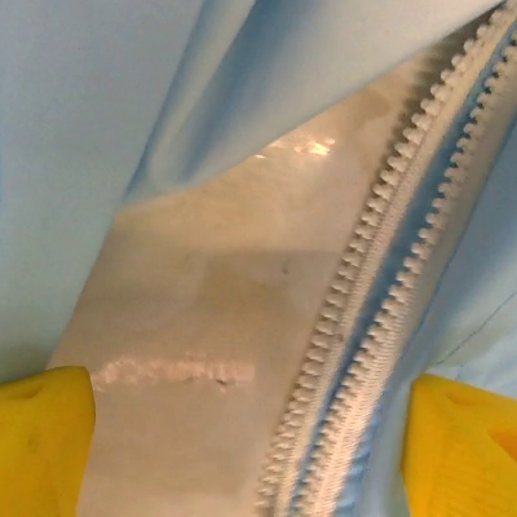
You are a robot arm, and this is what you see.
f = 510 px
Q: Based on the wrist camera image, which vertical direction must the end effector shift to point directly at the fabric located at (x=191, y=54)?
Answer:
up
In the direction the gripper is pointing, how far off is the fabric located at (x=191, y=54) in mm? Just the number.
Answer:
15
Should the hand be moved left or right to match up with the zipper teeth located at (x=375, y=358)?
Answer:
right
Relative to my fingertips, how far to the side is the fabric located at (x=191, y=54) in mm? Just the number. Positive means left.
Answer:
9
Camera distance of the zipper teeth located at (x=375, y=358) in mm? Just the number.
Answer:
123
